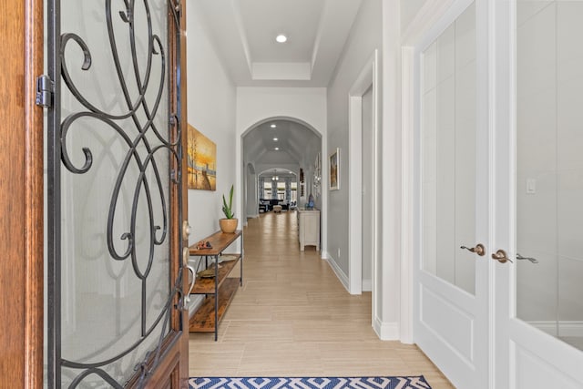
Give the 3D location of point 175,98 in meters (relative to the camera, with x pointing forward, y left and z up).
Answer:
(1.19, 0.46, 0.38)

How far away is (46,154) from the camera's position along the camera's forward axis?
61cm

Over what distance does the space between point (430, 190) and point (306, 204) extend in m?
5.80

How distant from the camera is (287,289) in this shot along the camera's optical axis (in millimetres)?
3756

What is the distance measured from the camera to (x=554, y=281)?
3.84 ft

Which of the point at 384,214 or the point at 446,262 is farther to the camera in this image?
the point at 384,214

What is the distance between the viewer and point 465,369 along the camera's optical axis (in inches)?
66.2

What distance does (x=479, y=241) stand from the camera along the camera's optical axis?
156 centimetres

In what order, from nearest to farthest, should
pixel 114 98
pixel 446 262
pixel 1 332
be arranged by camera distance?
pixel 1 332, pixel 114 98, pixel 446 262

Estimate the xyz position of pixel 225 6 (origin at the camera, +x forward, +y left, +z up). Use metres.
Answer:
(3.11, 0.68, 1.93)

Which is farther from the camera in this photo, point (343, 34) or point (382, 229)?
point (343, 34)

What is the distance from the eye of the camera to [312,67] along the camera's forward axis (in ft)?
15.0

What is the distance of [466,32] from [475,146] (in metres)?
0.65

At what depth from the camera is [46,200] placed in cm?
61

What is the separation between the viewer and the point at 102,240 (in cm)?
82

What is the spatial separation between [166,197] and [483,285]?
155 centimetres

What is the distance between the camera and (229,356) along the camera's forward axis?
222cm

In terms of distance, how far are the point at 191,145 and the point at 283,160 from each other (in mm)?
13704

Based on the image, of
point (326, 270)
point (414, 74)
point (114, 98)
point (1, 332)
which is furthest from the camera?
point (326, 270)

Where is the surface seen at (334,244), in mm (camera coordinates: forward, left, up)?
(4742, -680, -787)

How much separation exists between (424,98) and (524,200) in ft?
3.65

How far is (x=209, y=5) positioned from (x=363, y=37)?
160 centimetres

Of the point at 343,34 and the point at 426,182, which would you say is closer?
the point at 426,182
